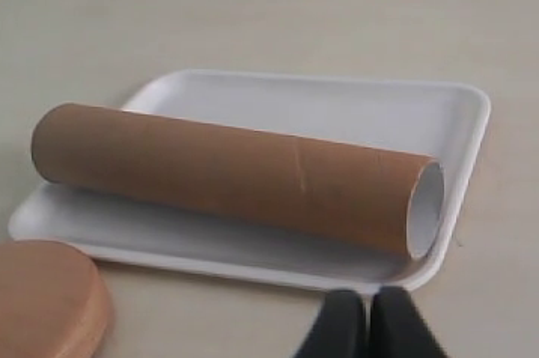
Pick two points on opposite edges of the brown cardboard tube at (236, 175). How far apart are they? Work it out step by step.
Real span ≈ 4.8 cm
Edges: (228, 216), (246, 129)
Span in the image = √((246 − 228)² + (216 − 129)²) = 89 px
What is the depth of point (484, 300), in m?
0.362
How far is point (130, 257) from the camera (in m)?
0.411
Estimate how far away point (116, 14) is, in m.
0.733
